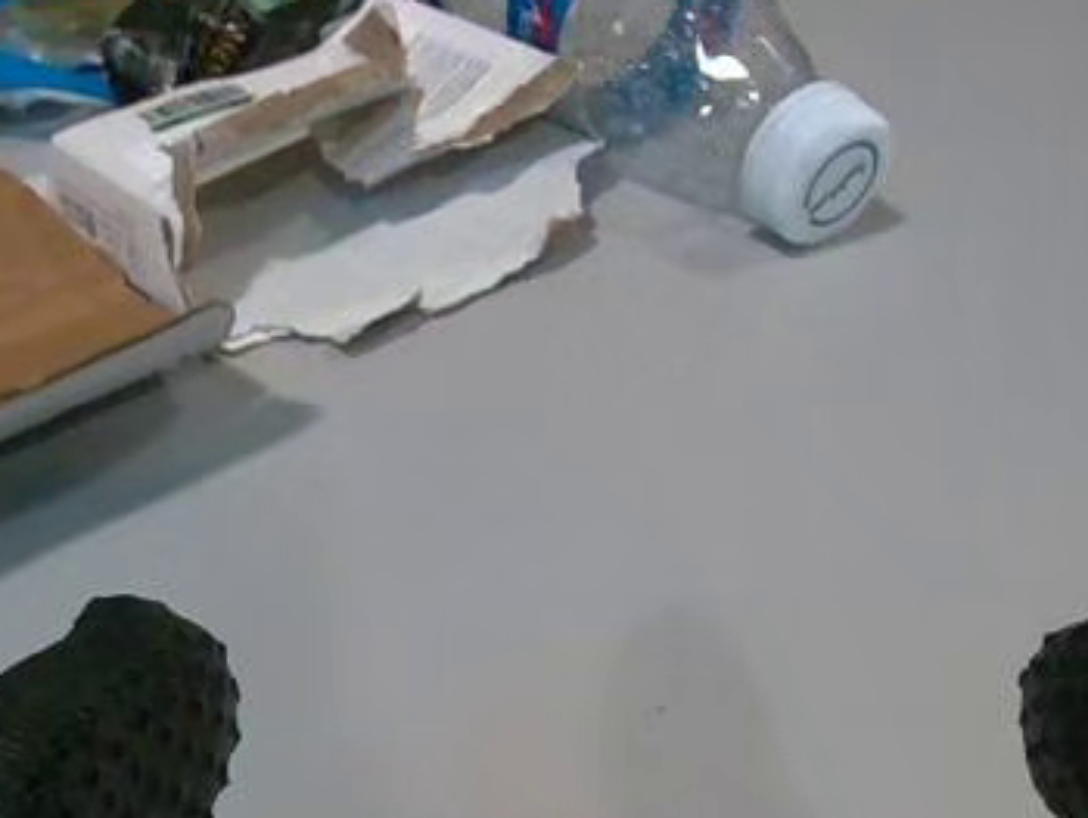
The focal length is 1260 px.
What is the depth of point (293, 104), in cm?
27.2
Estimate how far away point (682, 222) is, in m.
0.278
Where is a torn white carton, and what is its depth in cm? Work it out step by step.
Position in the image: (256, 194)
Edges: (120, 266), (565, 88)
Size in pixels = √((565 - 120)² + (266 - 88)²) = 479 px
Actual size ≈ 10.8 cm
Distance = focal length × actual size / size in pixels = 1260 × 10.8 / 479 = 28.4 cm
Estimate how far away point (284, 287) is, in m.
0.260
